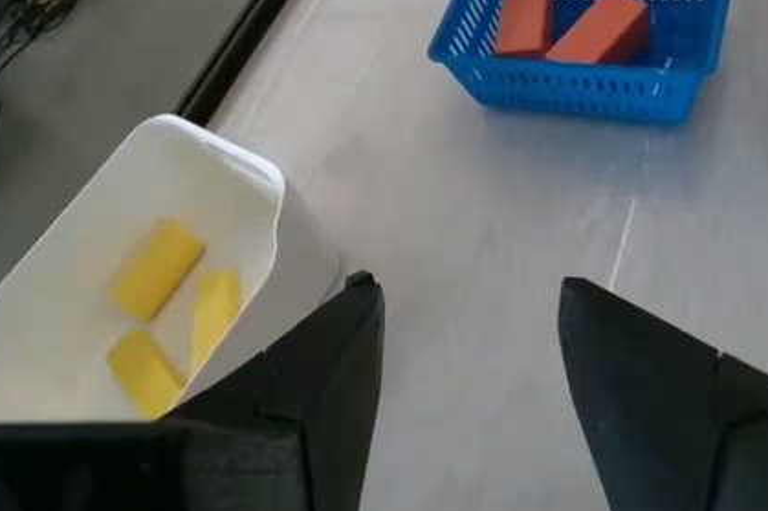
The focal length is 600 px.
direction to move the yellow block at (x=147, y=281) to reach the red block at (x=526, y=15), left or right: right
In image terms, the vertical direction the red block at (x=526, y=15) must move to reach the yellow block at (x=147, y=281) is down.
